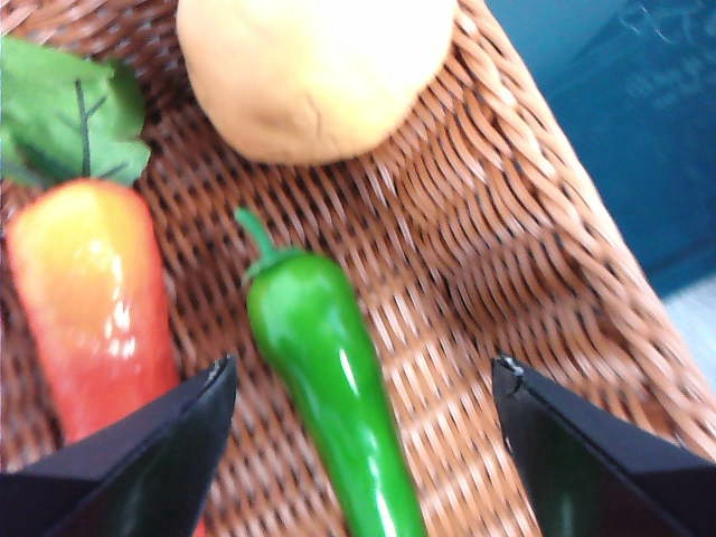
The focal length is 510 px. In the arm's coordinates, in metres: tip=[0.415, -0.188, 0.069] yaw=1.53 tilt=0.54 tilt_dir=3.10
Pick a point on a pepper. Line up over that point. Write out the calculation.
Pepper: at (326, 392)
Where the gripper would land: (366, 370)
Offset right in the picture: about -0.012 m
Offset up in the picture: about -0.006 m
Picture right, in the arm's axes = (cos(yaw), sin(yaw)) = (cos(1.53), sin(1.53)) = (0.041, 0.999)
Picture up, in the arm's axes = (-sin(yaw), cos(yaw)) = (-0.999, 0.041)
Move = offset right * picture right + offset up * picture up = -0.012 * (0.041, 0.999) + (-0.006) * (-0.999, 0.041) = (0.006, -0.012) m
New position = tip + move = (0.415, -0.188) + (0.006, -0.012) = (0.421, -0.200) m
Distance to move = sqrt(0.006^2 + (-0.012)^2) = 0.013 m
Lined up already (within 0.02 m)? 0.013 < 0.02, so yes
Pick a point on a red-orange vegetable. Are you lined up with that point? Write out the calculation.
Red-orange vegetable: at (91, 303)
Where the gripper would land: (366, 370)
Offset right in the picture: about -0.075 m
Offset up in the picture: about 0.019 m
Picture right, in the arm's axes = (cos(yaw), sin(yaw)) = (cos(1.53), sin(1.53)) = (0.041, 0.999)
Picture up, in the arm's axes = (-sin(yaw), cos(yaw)) = (-0.999, 0.041)
Move = offset right * picture right + offset up * picture up = -0.075 * (0.041, 0.999) + 0.019 * (-0.999, 0.041) = (-0.022, -0.074) m
New position = tip + move = (0.415, -0.188) + (-0.022, -0.074) = (0.393, -0.262) m
Distance to move = sqrt((-0.022)^2 + (-0.074)^2) = 0.077 m
Lined up (within 0.02 m)? 0.077 >= 0.02, so no
